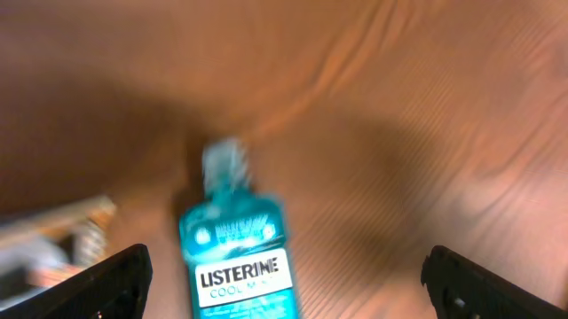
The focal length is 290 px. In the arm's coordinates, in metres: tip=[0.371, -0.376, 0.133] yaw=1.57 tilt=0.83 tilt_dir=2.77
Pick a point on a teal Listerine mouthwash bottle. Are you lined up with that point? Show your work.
Teal Listerine mouthwash bottle: at (233, 230)
Spot straight below the gripper: (226, 255)
Offset right in the picture: about 0.004 m
Offset up in the picture: about 0.015 m
Picture right, in the arm's axes = (cos(yaw), sin(yaw)) = (cos(1.57), sin(1.57)) = (0.001, 1.000)
Picture up, in the arm's axes = (-sin(yaw), cos(yaw)) = (-1.000, 0.001)
Move = offset right * picture right + offset up * picture up = 0.004 * (0.001, 1.000) + 0.015 * (-1.000, 0.001) = (-0.015, 0.004) m
Target = tip + move = (0.371, -0.376) + (-0.015, 0.004) = (0.356, -0.372) m
Length of the move = sqrt((-0.015)^2 + 0.004^2) = 0.016 m
Lined up (within 0.02 m)? 0.016 < 0.02, so yes
